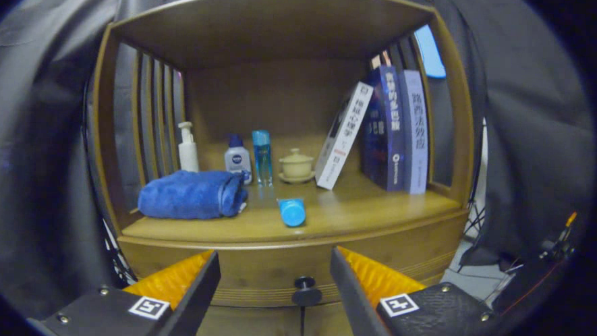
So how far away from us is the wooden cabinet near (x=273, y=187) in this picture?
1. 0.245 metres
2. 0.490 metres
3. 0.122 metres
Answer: 2
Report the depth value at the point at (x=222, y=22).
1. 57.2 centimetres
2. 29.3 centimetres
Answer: 2
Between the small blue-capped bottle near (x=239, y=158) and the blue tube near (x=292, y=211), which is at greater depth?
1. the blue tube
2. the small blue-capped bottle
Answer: 2
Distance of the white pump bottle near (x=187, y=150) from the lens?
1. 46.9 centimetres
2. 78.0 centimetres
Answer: 1
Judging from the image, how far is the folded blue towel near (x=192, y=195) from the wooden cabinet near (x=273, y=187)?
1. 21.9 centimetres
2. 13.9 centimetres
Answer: 1
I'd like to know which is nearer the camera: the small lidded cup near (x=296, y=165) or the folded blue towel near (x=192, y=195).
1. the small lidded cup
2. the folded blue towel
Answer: 2
